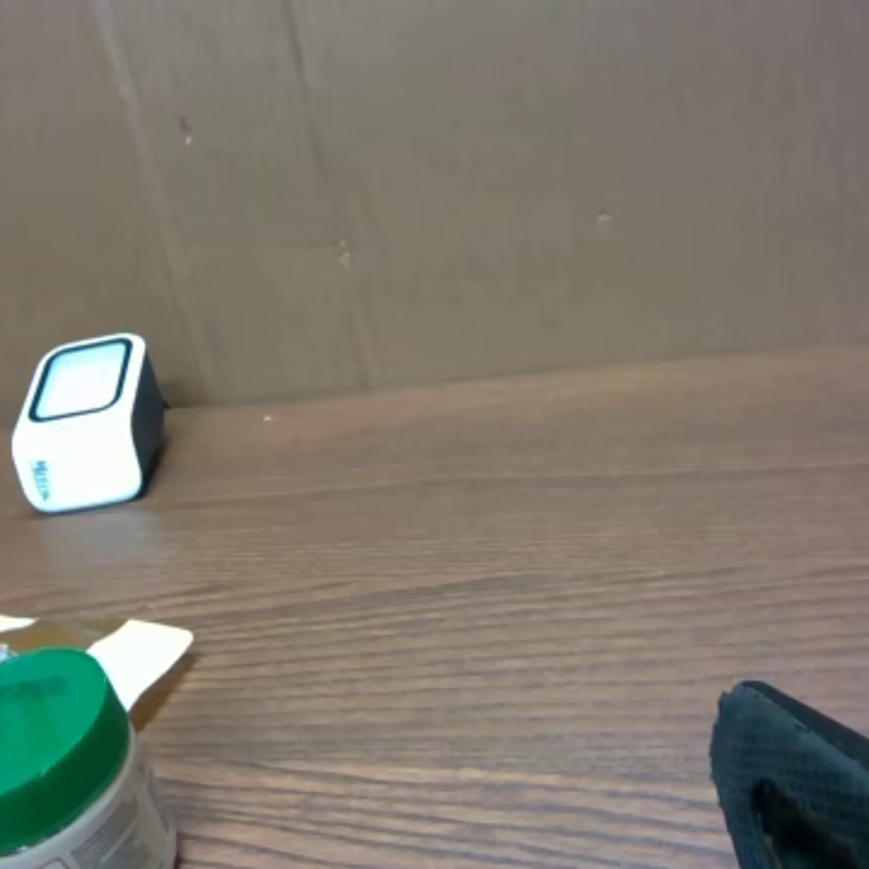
what depth is the jar at
Tell me briefly. -> Measured from the camera, the jar is 9.2 in away.
Is the jar left or right of the robot hand? Tell me briefly. -> In this image, the jar sits on the gripper's left.
